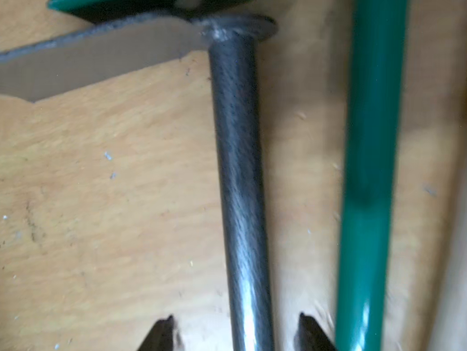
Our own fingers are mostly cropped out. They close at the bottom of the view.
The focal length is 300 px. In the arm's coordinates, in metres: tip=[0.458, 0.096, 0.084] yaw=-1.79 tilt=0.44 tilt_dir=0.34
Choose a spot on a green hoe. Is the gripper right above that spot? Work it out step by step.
Green hoe: at (371, 128)
Spot straight below the gripper: (247, 284)
Gap right in the picture ≈ 0.048 m
Gap up in the picture ≈ 0.062 m
Picture right, in the arm's axes = (cos(yaw), sin(yaw)) = (cos(-1.79), sin(-1.79)) = (-0.217, -0.976)
Picture up, in the arm's axes = (-sin(yaw), cos(yaw)) = (0.976, -0.217)
Move = gap right × picture right + gap up × picture up = 0.048 × (-0.217, -0.976) + 0.062 × (0.976, -0.217) = (0.050, -0.060) m
Goal = tip + move = (0.458, 0.096) + (0.050, -0.060) = (0.508, 0.036) m
Length of the move = √(0.050² + (-0.060)²) = 0.078 m
Lined up (within 0.02 m)? 0.078 ≥ 0.02, so no
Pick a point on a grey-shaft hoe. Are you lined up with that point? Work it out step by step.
Grey-shaft hoe: at (237, 176)
Spot straight below the gripper: (247, 284)
Gap right in the picture ≈ -0.005 m
Gap up in the picture ≈ 0.043 m
Picture right, in the arm's axes = (cos(yaw), sin(yaw)) = (cos(-1.79), sin(-1.79)) = (-0.217, -0.976)
Picture up, in the arm's axes = (-sin(yaw), cos(yaw)) = (0.976, -0.217)
Move = gap right × picture right + gap up × picture up = -0.005 × (-0.217, -0.976) + 0.043 × (0.976, -0.217) = (0.043, -0.004) m
Goal = tip + move = (0.458, 0.096) + (0.043, -0.004) = (0.501, 0.092) m
Length of the move = √(0.043² + (-0.004)²) = 0.043 m
Lined up (within 0.02 m)? 0.043 ≥ 0.02, so no
